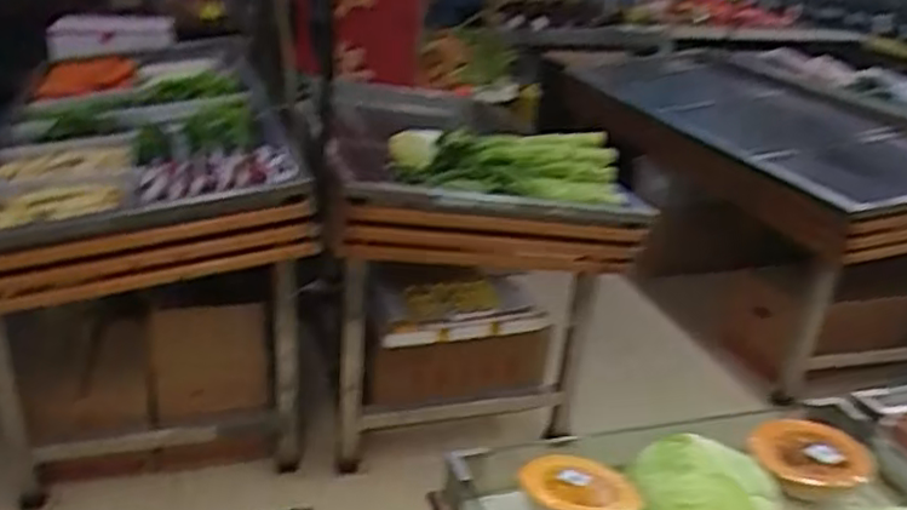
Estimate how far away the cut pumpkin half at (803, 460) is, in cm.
107.0
